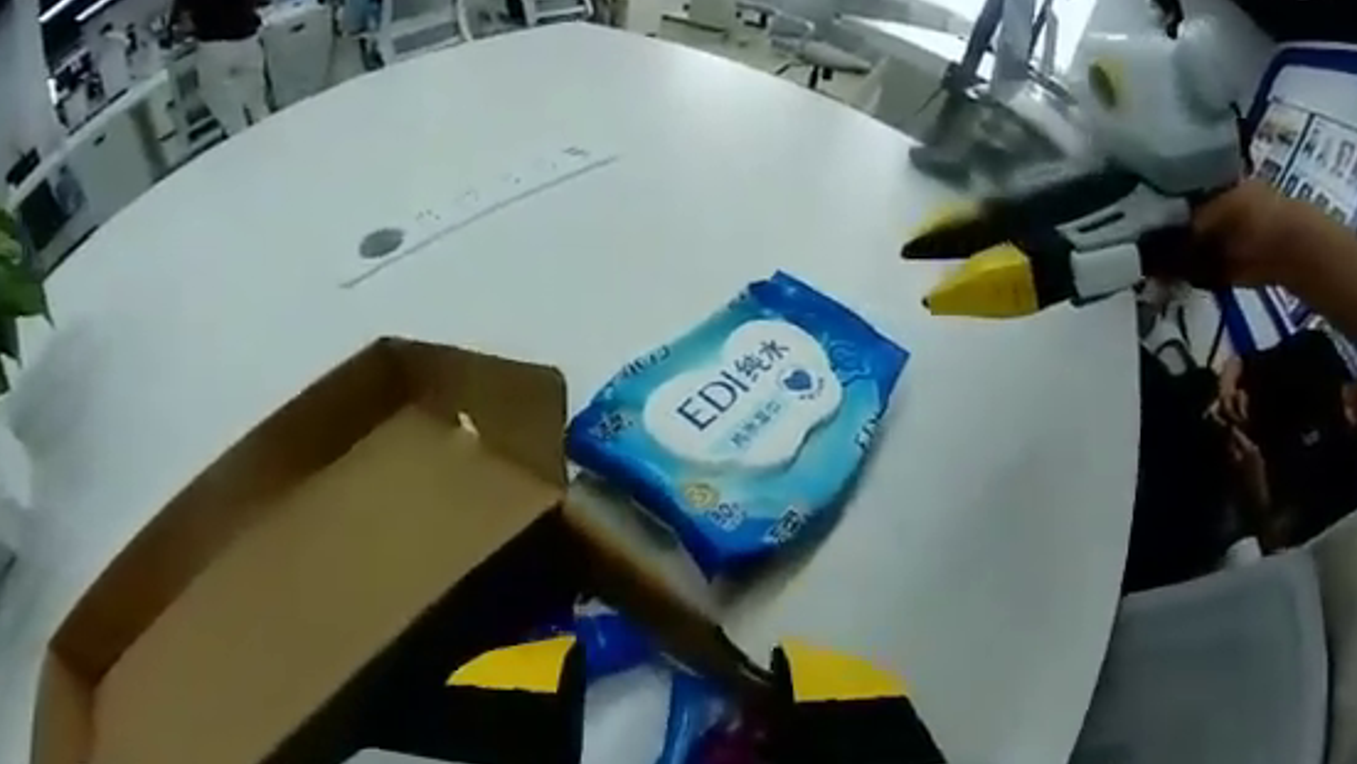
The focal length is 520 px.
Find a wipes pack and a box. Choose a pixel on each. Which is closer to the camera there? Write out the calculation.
Wipes pack: pixel (740, 427), depth ≈ 24.1 cm
Box: pixel (390, 528), depth ≈ 16.8 cm
Depths: 16.8 < 24.1
Answer: box
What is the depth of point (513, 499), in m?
0.161
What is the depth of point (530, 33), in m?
0.800
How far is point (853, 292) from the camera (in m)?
0.383
